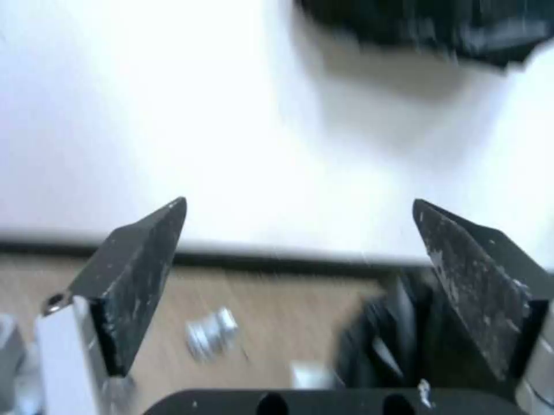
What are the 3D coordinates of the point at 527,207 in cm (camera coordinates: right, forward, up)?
(51.0, 56.7, 0.1)

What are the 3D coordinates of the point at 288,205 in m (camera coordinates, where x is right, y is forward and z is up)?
(0.026, 0.557, 0.005)

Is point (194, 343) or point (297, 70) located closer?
point (297, 70)

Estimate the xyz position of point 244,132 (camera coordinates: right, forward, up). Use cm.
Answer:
(-5.2, 48.1, 9.8)

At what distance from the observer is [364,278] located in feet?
2.158

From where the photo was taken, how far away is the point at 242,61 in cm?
42.6

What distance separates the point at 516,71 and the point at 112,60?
0.621m

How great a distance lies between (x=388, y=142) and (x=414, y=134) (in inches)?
1.79

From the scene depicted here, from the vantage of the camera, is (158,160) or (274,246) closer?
(158,160)

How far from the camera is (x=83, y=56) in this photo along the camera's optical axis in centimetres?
41.7

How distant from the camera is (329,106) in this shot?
0.463 meters

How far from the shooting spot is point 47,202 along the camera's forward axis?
21.29 inches

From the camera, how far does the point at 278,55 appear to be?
1.387 ft

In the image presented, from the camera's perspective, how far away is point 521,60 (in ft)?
1.188

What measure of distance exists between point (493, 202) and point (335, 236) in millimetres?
316

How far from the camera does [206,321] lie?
0.571 metres

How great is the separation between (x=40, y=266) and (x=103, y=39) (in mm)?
447

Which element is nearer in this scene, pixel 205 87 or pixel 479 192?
pixel 205 87

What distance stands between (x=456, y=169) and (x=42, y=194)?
77.8 cm

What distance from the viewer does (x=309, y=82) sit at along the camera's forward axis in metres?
0.444

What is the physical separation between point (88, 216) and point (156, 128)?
22.1 cm
